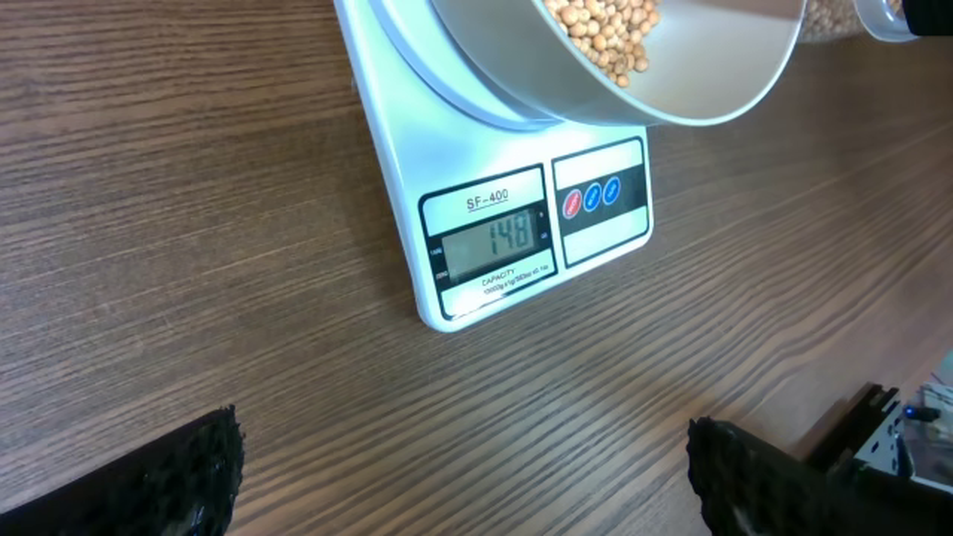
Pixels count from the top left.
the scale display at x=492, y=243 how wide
Approximately 1.8 cm.

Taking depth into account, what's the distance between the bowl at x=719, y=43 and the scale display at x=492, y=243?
I'd say 12.7 cm.

